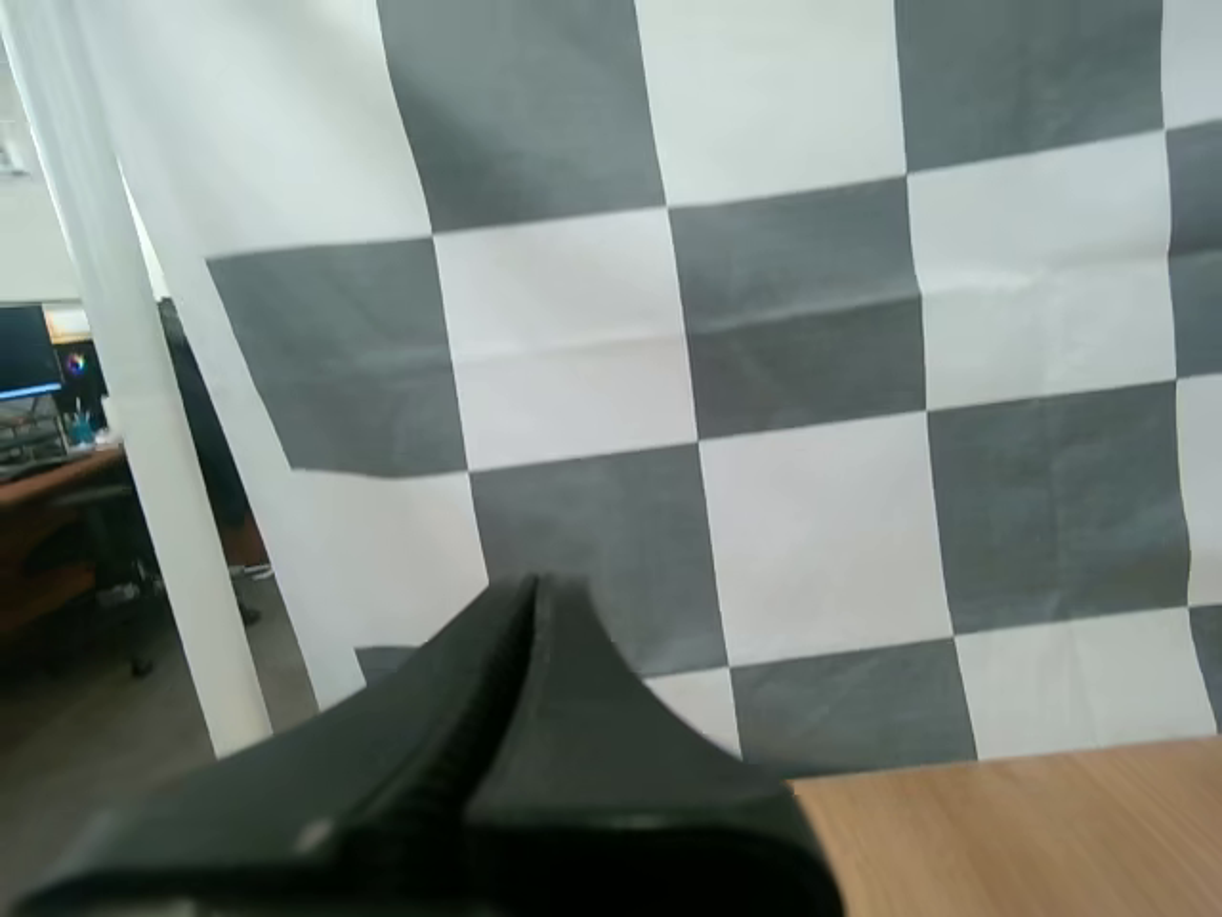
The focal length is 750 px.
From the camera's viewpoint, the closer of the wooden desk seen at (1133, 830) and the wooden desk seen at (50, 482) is the wooden desk seen at (1133, 830).
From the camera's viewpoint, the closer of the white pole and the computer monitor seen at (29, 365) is the white pole.
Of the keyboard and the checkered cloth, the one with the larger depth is the keyboard.
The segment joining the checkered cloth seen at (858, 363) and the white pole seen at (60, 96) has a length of 52.4 cm.
